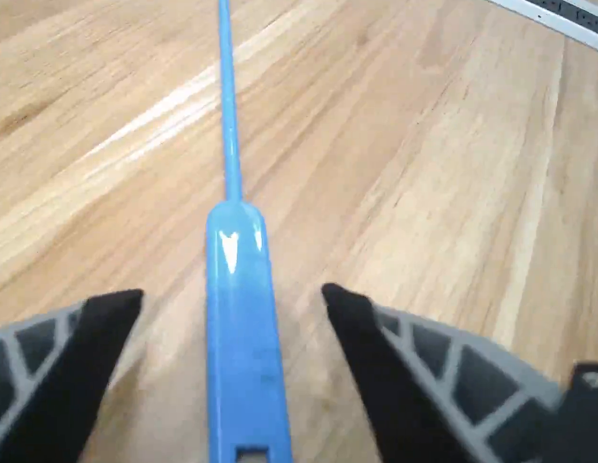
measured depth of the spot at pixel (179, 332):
14.0 centimeters
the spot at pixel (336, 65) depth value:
25.2 centimeters
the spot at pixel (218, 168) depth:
18.5 centimeters
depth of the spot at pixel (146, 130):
18.9 centimeters
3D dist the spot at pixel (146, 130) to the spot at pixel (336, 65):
11.8 centimeters
